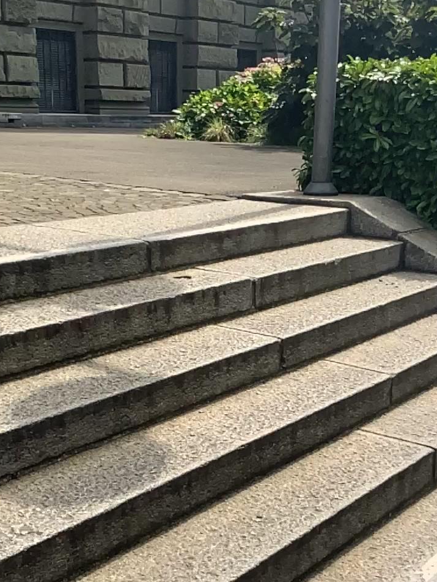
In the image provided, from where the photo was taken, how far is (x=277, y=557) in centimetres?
252

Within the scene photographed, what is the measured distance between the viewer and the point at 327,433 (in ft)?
10.7

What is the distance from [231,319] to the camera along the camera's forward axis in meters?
3.75

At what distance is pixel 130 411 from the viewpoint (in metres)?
3.04

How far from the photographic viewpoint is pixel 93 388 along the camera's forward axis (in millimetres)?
2945

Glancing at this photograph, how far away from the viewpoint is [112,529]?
244cm

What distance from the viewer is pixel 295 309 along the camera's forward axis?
400 centimetres
